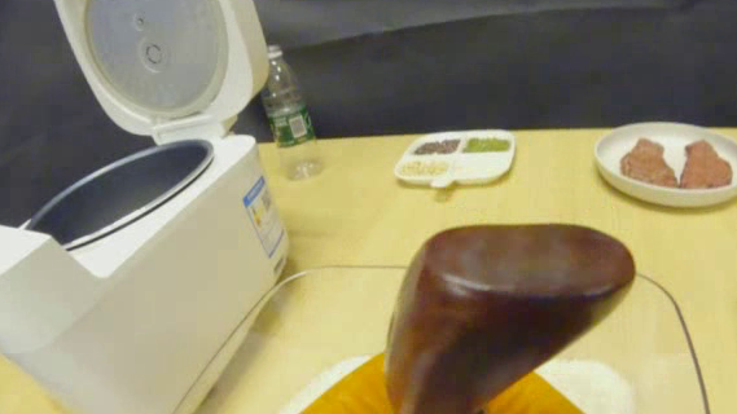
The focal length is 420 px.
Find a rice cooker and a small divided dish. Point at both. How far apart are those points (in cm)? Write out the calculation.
Rice cooker: pixel (113, 294), depth ≈ 17.1 cm
Small divided dish: pixel (453, 158), depth ≈ 56.6 cm
Offset across the image ≈ 23.1 cm
Depth offset = 56.6 - 17.1 = 39.5 cm
Straight-line distance = √(offset across the image² + depth offset²) = √(23.1² + 39.5²) = 45.8 cm
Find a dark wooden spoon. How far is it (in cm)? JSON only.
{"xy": [501, 313], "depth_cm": 5.9}
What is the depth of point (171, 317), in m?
0.214
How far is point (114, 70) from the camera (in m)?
0.319
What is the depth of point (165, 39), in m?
0.293
